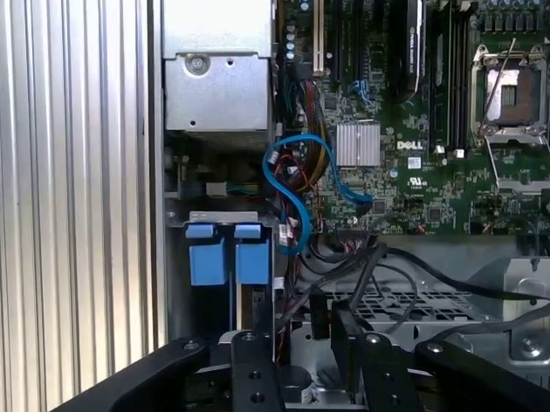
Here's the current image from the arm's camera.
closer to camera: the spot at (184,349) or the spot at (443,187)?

the spot at (184,349)

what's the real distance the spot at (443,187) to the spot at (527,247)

11.5 centimeters

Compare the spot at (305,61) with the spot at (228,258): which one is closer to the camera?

the spot at (228,258)

